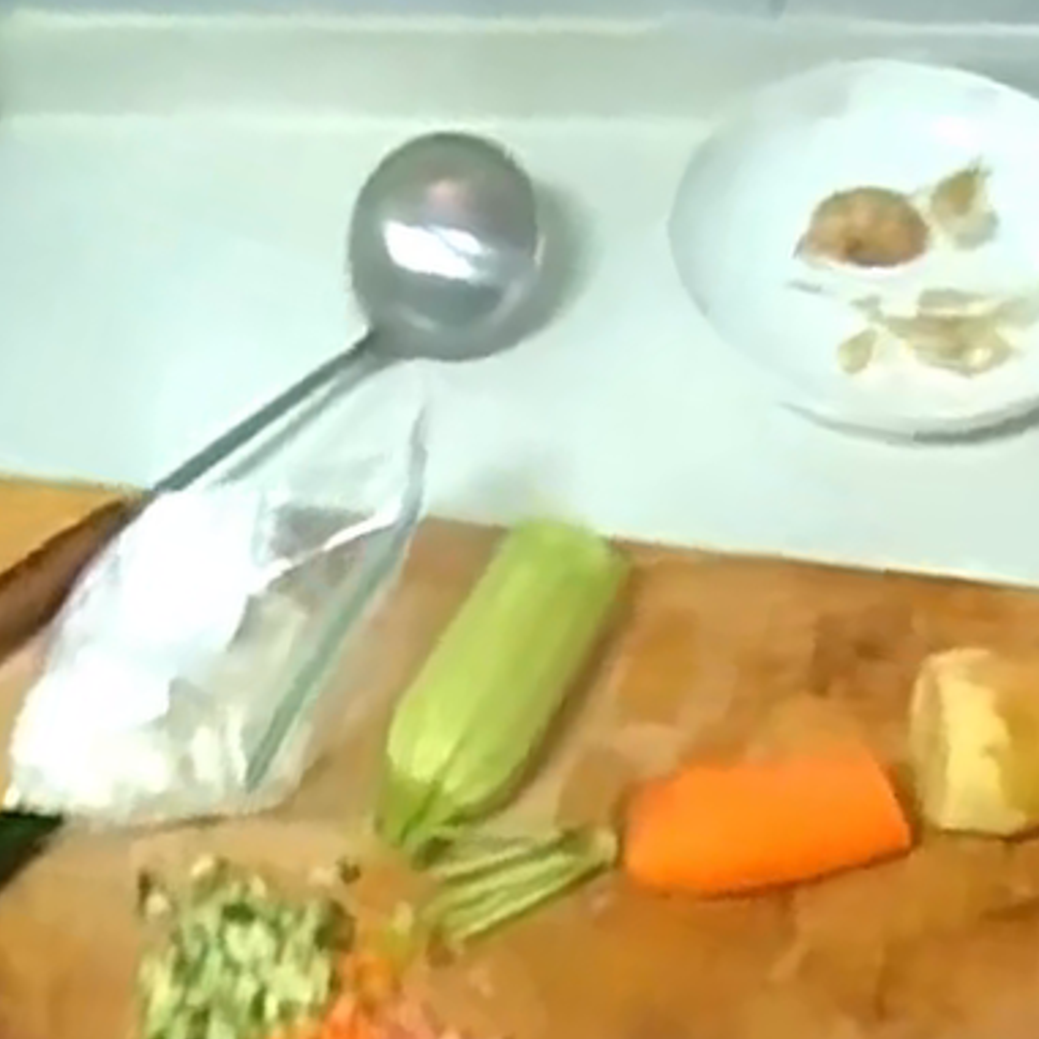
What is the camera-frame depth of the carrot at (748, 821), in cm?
66.7
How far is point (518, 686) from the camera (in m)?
0.68
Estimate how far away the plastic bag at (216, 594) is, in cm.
70.2
